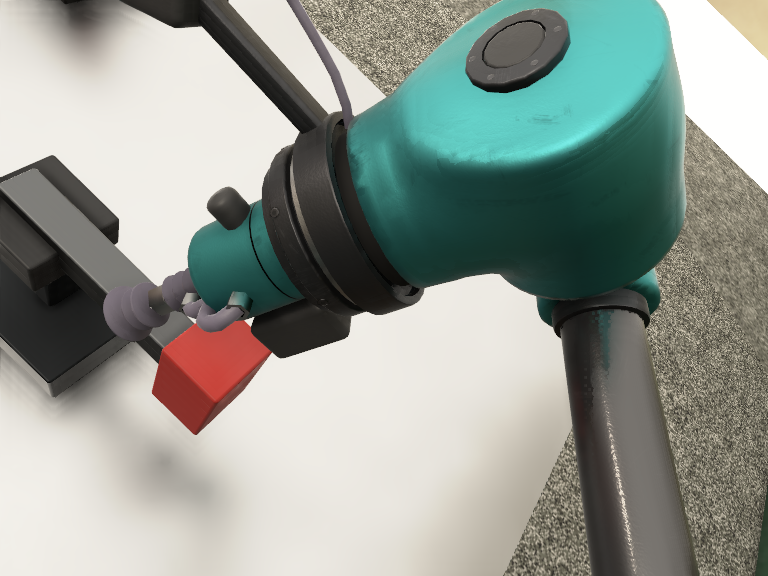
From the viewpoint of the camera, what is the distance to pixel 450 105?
136mm

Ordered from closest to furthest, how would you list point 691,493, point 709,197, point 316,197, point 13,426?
point 316,197 → point 13,426 → point 691,493 → point 709,197

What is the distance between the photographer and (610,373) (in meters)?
0.16

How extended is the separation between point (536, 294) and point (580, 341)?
0.02 m

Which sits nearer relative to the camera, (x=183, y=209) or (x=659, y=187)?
(x=659, y=187)

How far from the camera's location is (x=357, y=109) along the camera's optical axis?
71.1 cm

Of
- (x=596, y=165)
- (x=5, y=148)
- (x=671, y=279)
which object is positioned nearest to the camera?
(x=596, y=165)

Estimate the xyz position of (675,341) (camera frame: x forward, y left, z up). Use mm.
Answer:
(2199, -1227, -225)

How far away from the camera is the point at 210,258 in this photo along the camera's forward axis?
0.18m

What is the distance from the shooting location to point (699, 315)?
236.0 centimetres

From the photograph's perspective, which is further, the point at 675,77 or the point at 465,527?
the point at 465,527

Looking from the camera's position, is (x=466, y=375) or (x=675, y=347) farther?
(x=675, y=347)

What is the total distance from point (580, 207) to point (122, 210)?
48.2 cm

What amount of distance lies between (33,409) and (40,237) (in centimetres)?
17.1

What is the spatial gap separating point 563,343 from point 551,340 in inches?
20.45

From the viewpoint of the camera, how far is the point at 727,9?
4479mm

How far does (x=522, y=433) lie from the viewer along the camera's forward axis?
59.0 cm

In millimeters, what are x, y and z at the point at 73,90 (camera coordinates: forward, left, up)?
(538, 320, 203)

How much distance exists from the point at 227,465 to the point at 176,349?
0.694ft

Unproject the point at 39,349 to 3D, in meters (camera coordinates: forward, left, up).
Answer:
(0.368, 0.243, -0.043)

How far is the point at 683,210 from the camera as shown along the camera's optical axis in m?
0.16

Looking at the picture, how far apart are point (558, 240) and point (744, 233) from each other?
3.40 metres

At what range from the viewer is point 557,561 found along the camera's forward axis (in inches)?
59.14
